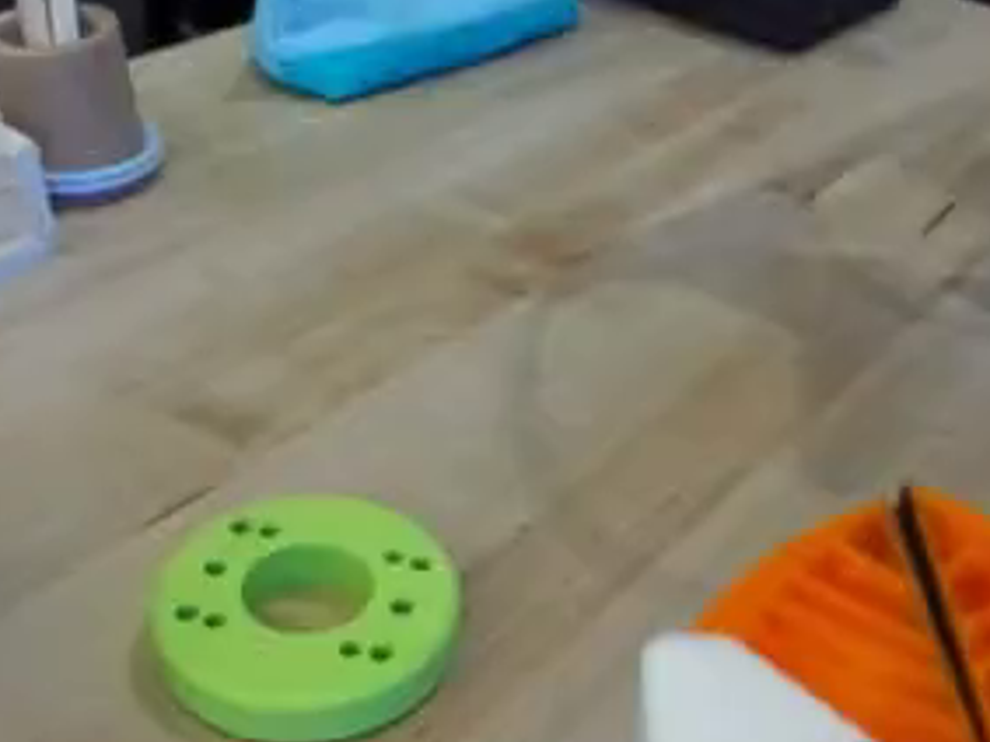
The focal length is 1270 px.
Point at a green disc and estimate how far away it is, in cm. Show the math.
Pixel: (306, 589)
Endpoints: (148, 621), (456, 621)
Size in the image = 456 - 148 = 308 px
Real size: about 8.6 cm
Depth = focal length * real size / size in the image = 1270 * 8.6 / 308 = 35.5 cm
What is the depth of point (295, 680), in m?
0.345
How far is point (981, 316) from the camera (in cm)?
56.4
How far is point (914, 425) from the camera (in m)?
0.495
